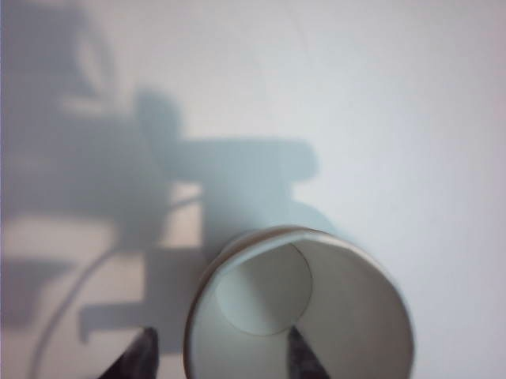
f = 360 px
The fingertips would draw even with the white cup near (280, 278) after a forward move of 89 millimetres.
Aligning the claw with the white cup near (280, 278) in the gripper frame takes 20 millimetres right and 72 millimetres down.
